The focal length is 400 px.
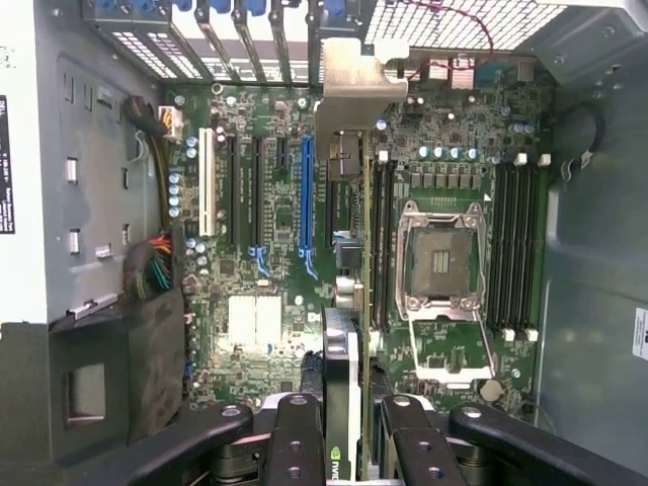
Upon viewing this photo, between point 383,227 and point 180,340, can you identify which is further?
point 383,227

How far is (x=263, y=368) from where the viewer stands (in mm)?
347

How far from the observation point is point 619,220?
26.2 centimetres

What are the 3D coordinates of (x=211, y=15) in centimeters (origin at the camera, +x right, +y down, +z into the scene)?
(-6.2, -12.8, 21.8)

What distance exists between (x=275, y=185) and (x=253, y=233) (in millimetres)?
44

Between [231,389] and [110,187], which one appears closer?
[110,187]

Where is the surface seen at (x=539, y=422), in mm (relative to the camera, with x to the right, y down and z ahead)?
(190, 154, 346)

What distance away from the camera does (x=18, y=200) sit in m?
0.188

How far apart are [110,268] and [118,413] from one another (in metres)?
0.089

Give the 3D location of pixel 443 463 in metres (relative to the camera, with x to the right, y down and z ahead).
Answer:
(0.023, 0.042, 0.077)

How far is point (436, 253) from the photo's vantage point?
34.1cm

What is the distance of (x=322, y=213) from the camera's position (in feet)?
1.104

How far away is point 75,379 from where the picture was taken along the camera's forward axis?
0.210 metres

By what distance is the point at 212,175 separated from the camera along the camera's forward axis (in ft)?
1.061

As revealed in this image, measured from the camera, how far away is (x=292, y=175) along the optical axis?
13.12 inches

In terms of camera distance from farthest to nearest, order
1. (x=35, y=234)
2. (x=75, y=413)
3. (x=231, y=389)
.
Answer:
(x=231, y=389), (x=75, y=413), (x=35, y=234)

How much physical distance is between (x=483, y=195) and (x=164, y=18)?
0.268m

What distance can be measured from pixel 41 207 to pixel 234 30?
14.1 cm

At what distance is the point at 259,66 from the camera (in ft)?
0.940

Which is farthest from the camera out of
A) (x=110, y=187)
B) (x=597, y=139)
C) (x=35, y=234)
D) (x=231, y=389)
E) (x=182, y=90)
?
(x=231, y=389)

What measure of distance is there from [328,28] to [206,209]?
0.552ft

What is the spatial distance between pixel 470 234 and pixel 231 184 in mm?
206

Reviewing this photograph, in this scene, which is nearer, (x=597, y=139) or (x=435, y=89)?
(x=597, y=139)
